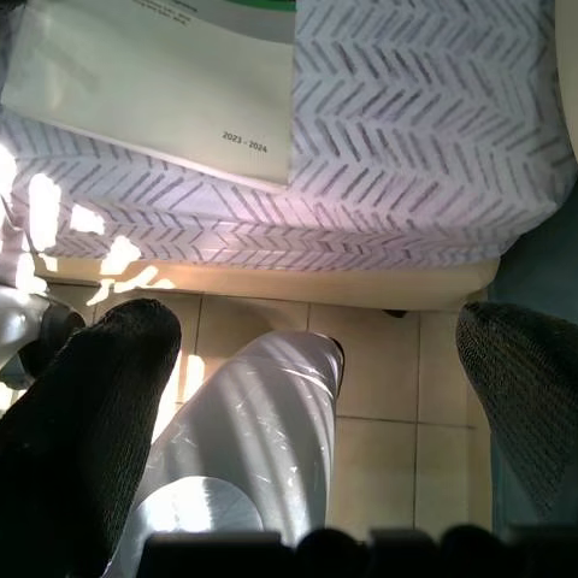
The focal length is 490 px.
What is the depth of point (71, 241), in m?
0.492
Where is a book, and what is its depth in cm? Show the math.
Location: (177, 81)
Opposite edges: (5, 86), (290, 96)
Size in pixels = √((290 − 5)² + (96 − 86)²) = 285 px
True size ≈ 25.6 cm
Depth = focal length × true size ÷ size in pixels = 490 × 25.6 ÷ 285 = 44.0 cm
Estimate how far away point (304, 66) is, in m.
0.422
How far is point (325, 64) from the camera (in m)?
0.422
